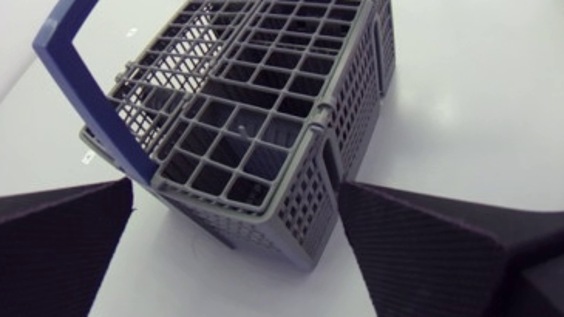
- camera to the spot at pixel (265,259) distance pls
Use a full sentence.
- The estimated depth of the spot at pixel (265,259) from the camera is 25.8cm.
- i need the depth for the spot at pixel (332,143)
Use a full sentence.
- Measured from the camera, the spot at pixel (332,143) is 19.7cm away.
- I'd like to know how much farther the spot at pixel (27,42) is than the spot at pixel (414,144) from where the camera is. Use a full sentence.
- The spot at pixel (27,42) is farther from the camera than the spot at pixel (414,144) by 27.5cm.
